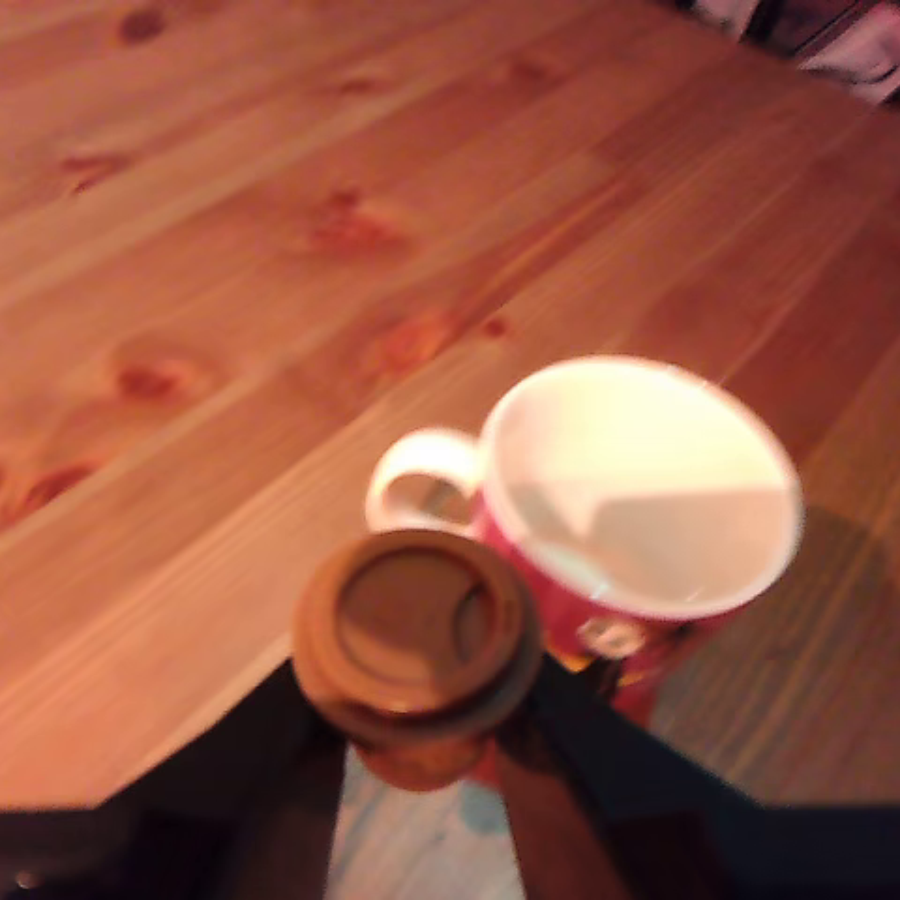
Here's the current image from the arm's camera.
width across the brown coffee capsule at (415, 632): 2.9 centimeters
